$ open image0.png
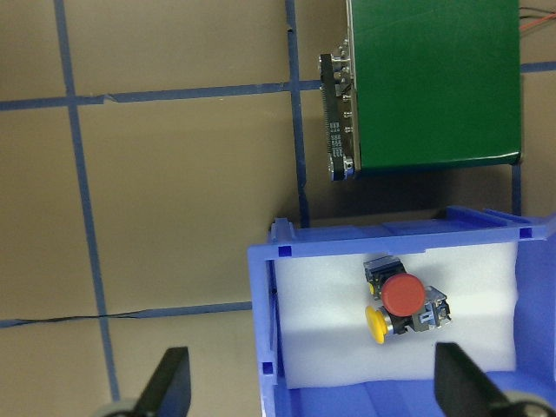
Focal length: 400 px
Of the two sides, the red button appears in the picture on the right.
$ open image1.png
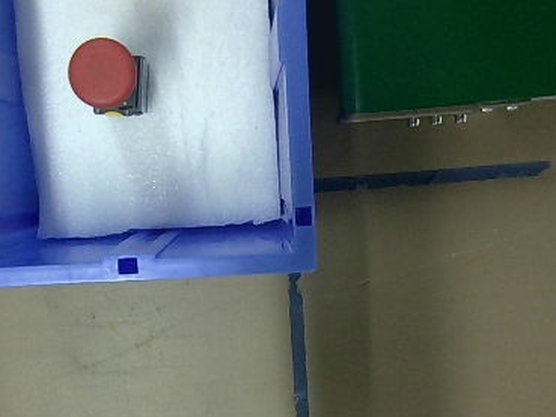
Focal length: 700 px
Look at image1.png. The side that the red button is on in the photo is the left.
